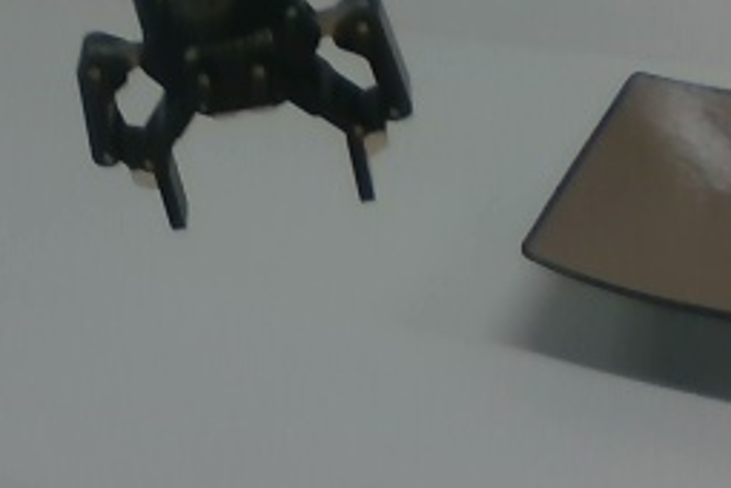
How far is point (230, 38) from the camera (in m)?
0.75
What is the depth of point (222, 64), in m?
0.79
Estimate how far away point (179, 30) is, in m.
0.75
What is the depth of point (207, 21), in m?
0.74
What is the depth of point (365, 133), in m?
0.80
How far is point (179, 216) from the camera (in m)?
0.84
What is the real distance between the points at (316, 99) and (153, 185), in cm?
9.7
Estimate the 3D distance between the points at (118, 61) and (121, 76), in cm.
0.8
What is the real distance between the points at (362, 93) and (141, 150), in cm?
10.6
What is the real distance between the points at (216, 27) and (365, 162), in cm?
11.8
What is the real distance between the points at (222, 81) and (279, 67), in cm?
2.9
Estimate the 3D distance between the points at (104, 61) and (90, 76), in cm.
0.9
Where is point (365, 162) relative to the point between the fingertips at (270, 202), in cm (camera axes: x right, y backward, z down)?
4.3, 2.6, -2.0
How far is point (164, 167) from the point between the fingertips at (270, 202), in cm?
5.7
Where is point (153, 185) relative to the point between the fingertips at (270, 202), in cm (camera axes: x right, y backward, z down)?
-5.7, 0.9, -0.9
